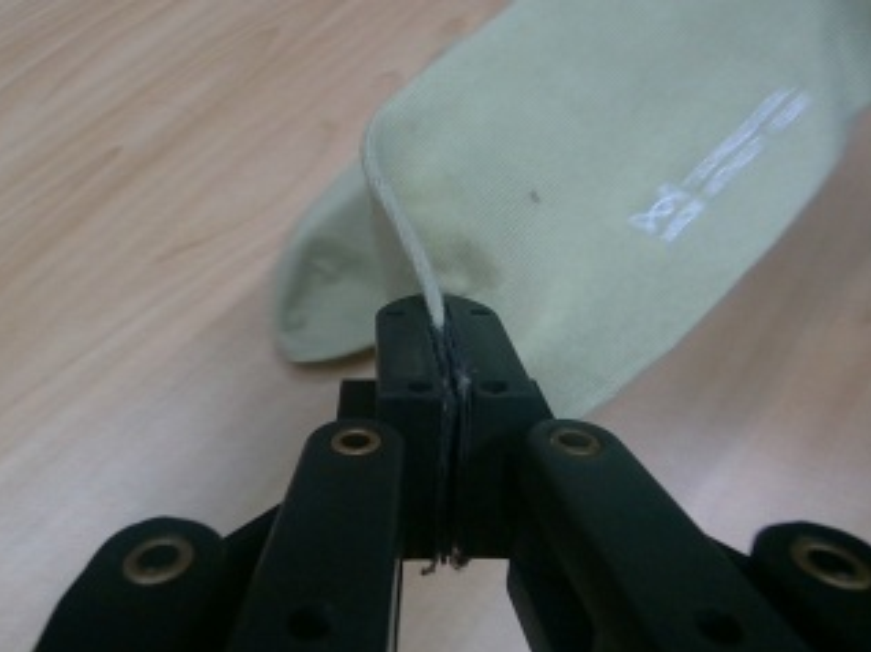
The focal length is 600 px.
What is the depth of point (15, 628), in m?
0.19
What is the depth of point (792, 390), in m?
0.22
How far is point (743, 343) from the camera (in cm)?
22.8
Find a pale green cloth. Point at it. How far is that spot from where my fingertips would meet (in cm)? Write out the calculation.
Where the fingertips would meet: at (429, 363), depth ≈ 11.2 cm
Pale green cloth: at (603, 154), depth ≈ 10.7 cm
Forward = object depth - fingertip depth = 10.7 - 11.2 = -0.5 cm
Right of the fingertips ≈ 3.1 cm
Down from the fingertips ≈ -3.8 cm
Straight-line distance = sqrt(forward^2 + right^2 + down^2) = sqrt((-0.5)^2 + 3.1^2 + (-3.8)^2) = 4.9 cm
